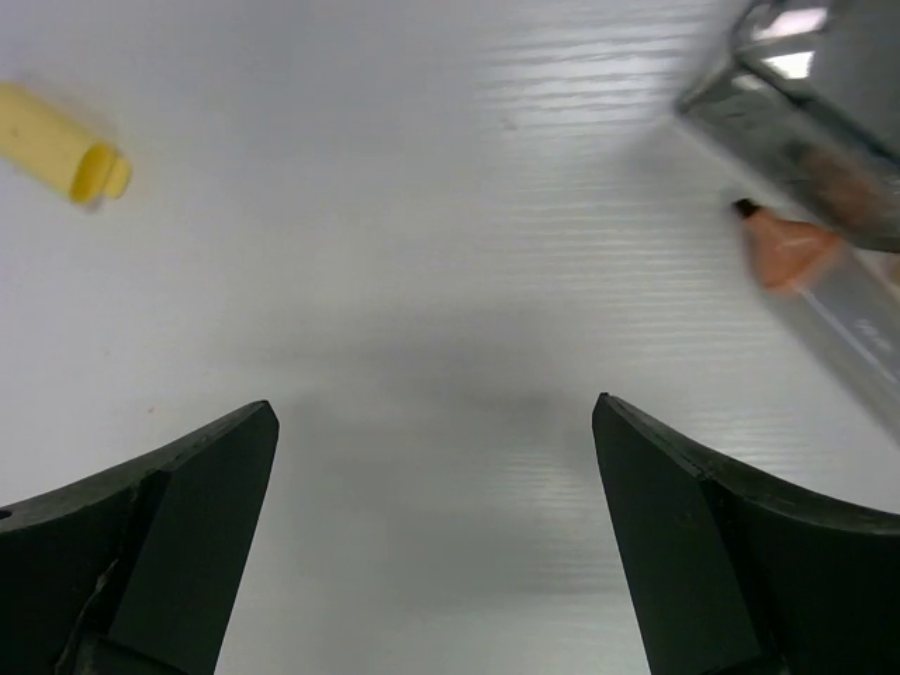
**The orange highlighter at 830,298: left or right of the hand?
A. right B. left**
A.

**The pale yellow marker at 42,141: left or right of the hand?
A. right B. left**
B.

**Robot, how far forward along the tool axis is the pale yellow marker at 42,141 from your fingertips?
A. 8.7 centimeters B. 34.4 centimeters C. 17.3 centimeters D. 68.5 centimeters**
A.

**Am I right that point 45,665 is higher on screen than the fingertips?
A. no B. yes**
A.

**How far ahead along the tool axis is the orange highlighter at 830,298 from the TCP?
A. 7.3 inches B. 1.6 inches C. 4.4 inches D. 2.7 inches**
B.

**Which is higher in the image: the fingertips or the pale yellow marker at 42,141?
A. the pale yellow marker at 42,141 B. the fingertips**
A.

